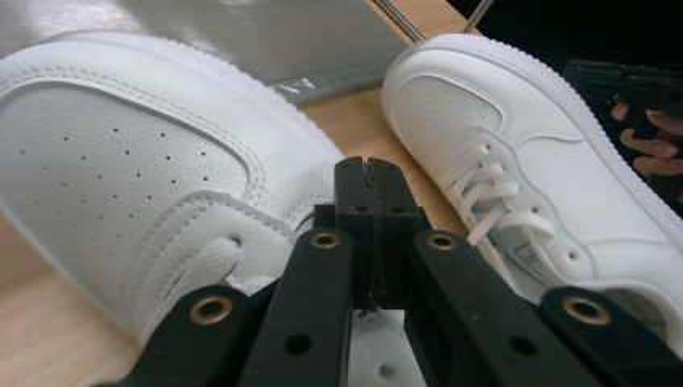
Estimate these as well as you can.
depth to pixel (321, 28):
35 cm
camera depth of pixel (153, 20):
27 cm
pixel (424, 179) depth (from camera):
29 cm
